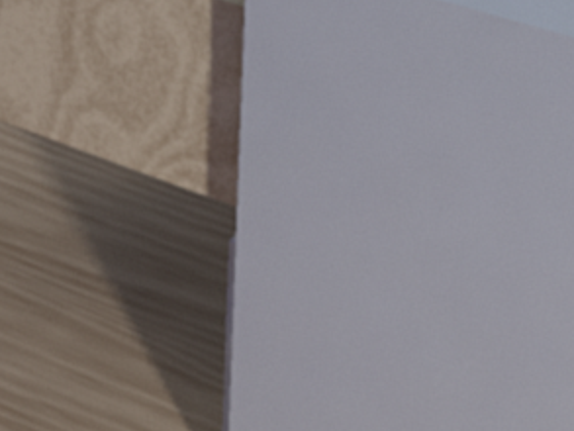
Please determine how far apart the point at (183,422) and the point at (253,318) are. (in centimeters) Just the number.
9.7
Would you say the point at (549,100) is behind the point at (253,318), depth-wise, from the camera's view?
no
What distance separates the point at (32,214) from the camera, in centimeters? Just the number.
74.5
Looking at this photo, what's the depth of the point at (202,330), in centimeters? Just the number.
68.0
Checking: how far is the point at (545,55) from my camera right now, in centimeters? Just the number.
44.9
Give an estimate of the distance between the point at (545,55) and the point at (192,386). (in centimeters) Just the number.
25.0
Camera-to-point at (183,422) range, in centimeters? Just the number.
63.1
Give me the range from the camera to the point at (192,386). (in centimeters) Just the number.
64.9
